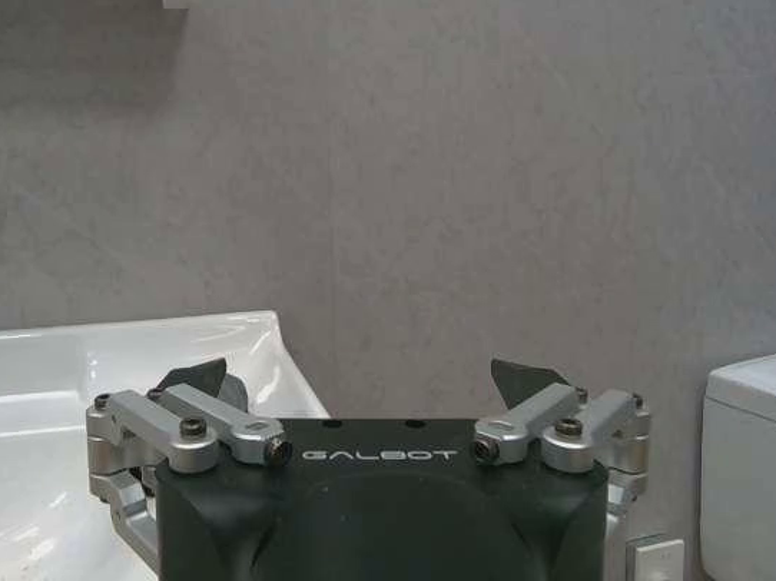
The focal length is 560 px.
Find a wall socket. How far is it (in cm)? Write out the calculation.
Location: (656, 558)
Opposite edges: (627, 558), (685, 558)
Apparent span = 685 − 627 = 58 px
True span ≈ 9.0 cm
Depth = focal length × true span ÷ apparent span = 560 × 9.0 ÷ 58 = 86.9 cm
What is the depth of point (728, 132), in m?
0.873
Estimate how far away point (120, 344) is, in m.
0.632
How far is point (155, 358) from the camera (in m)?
0.633
